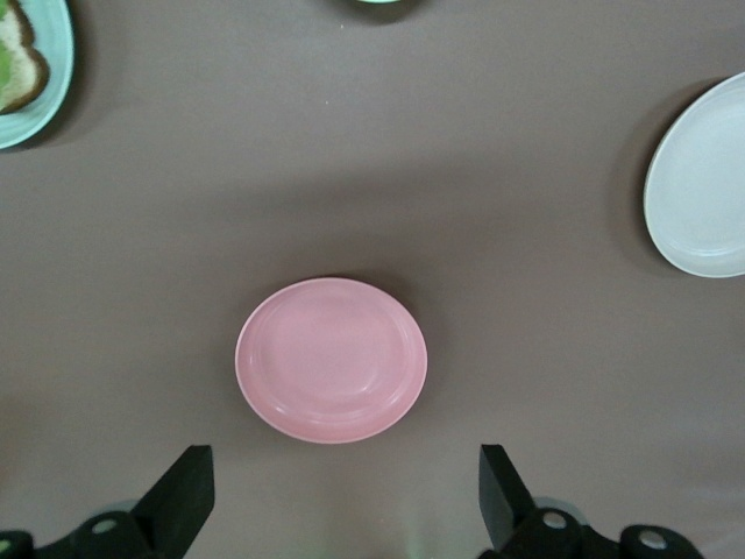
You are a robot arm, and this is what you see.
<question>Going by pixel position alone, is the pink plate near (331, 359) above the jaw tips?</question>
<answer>yes</answer>
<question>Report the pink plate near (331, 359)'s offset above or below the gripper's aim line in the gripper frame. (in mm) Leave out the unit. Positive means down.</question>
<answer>47</answer>
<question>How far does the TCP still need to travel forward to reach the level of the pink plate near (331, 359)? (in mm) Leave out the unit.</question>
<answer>323</answer>
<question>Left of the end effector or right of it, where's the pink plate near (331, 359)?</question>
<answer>left</answer>
